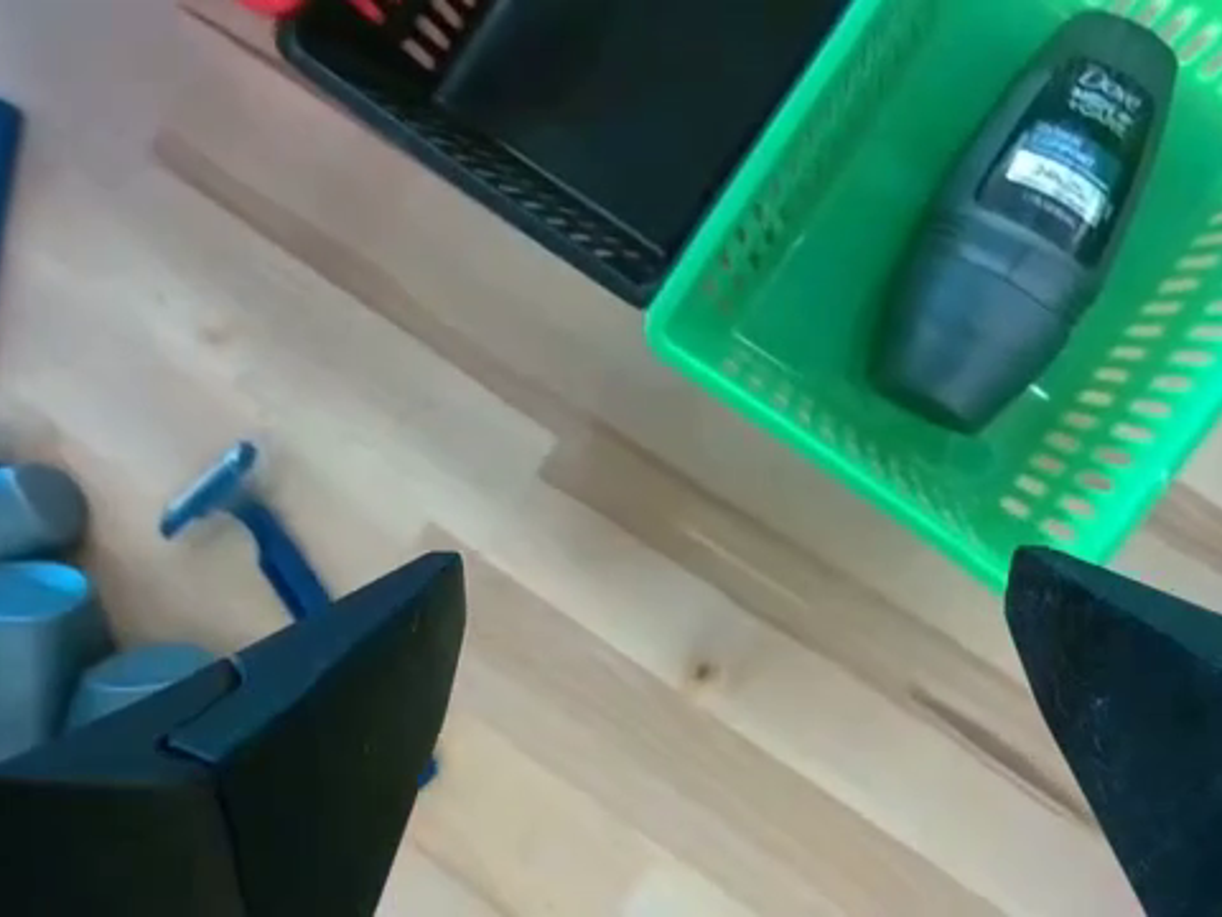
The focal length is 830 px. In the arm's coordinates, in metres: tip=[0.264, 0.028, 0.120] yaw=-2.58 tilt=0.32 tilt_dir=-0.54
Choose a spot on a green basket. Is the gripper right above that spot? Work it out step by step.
Green basket: pixel (1192, 383)
Spot straight below the gripper: (785, 485)
Gap right in the image ≈ 0.090 m
Gap up in the image ≈ 0.028 m
Image right, in the arm's axes = (cos(yaw), sin(yaw)) = (cos(-2.58), sin(-2.58)) = (-0.846, -0.533)
Image up, in the arm's axes = (-sin(yaw), cos(yaw)) = (0.533, -0.846)
Move = gap right · image right + gap up · image up = 0.090 · (-0.846, -0.533) + 0.028 · (0.533, -0.846) = (-0.061, -0.072) m
Target = tip + move = (0.264, 0.028) + (-0.061, -0.072) = (0.203, -0.044) m
Distance to move = √((-0.061)² + (-0.072)²) = 0.094 m
Lined up (within 0.02 m)? 0.094 ≥ 0.02, so no
